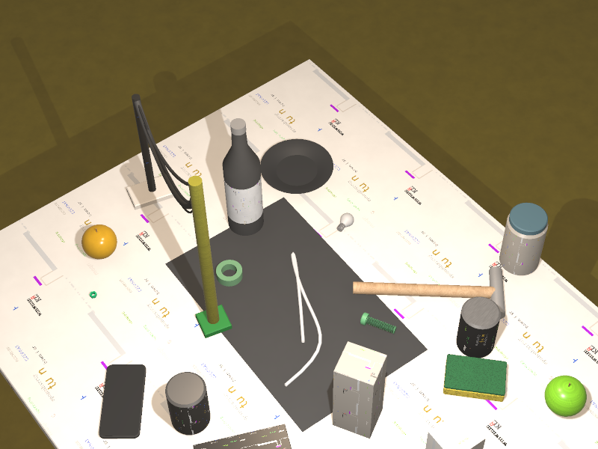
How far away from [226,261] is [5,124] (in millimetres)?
1848

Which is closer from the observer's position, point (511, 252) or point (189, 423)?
point (189, 423)

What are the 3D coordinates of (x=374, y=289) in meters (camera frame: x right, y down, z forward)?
(0.151, 0.130, 2.260)

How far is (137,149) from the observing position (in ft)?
12.494

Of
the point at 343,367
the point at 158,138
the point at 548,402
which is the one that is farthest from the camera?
the point at 158,138

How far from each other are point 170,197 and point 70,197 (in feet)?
0.721

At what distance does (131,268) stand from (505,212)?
163.9 centimetres

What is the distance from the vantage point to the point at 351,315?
7.375 feet

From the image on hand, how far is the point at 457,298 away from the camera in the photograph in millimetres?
2269

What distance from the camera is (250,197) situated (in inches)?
89.99

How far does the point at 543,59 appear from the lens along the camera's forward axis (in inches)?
159.61

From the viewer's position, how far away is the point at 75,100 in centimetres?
395.8

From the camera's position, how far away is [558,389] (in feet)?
6.756

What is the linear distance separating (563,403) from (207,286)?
27.28 inches

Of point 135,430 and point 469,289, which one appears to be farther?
point 469,289

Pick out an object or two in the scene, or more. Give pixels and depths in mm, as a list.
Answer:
- bolt (377, 323): 2214 mm

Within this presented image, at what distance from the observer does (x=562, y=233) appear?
3.555 meters

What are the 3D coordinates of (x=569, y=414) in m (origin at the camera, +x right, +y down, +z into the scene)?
(0.496, 0.348, 2.063)
